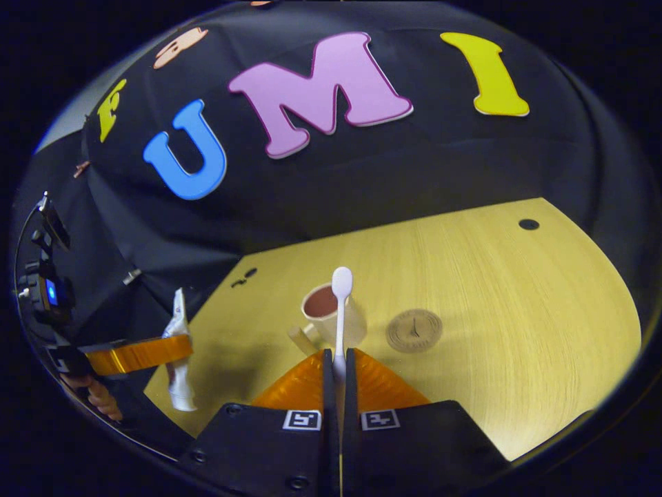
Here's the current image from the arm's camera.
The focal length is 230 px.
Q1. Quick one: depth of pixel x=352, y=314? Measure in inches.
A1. Pixel x=352, y=314 sits about 11.9 in away.

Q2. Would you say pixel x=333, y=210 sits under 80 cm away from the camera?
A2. yes

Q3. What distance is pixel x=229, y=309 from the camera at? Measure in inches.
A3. Looks like 22.1 in.

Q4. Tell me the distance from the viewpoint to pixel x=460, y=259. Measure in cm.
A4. About 38.8 cm.

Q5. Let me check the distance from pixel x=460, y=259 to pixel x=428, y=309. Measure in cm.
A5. roughly 14.6 cm

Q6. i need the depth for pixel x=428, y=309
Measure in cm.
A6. About 32.5 cm.

